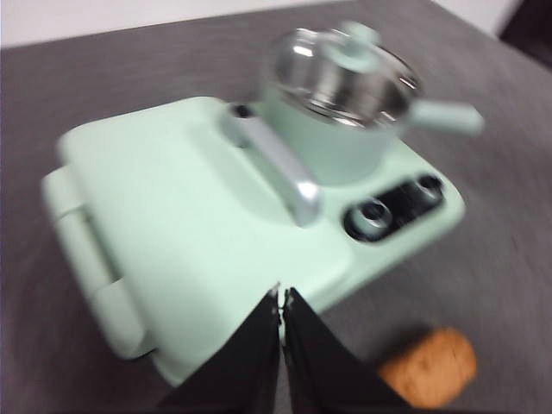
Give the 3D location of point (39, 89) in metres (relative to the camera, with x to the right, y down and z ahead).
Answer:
(-0.325, -0.158, 0.526)

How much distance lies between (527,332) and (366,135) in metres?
0.26

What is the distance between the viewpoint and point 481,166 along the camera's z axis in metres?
0.57

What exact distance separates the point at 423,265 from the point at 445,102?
1.164 feet

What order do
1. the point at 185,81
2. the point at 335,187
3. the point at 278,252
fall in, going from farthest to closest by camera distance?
the point at 185,81 → the point at 335,187 → the point at 278,252

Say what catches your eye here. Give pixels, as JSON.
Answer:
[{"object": "pot", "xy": [341, 82]}]

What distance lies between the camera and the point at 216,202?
335 millimetres

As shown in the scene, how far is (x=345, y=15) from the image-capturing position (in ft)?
2.72

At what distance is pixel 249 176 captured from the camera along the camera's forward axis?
36.0cm

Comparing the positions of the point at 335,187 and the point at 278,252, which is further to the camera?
the point at 335,187

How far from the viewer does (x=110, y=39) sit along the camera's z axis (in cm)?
62.8

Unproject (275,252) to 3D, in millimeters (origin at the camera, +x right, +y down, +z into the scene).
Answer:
(-6, 36, 310)

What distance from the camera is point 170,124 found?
1.288ft

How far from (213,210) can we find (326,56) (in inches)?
7.47

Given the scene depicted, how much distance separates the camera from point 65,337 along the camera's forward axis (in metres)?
0.33

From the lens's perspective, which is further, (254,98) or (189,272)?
(254,98)

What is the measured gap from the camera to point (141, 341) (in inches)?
10.32

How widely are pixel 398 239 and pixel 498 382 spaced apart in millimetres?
155
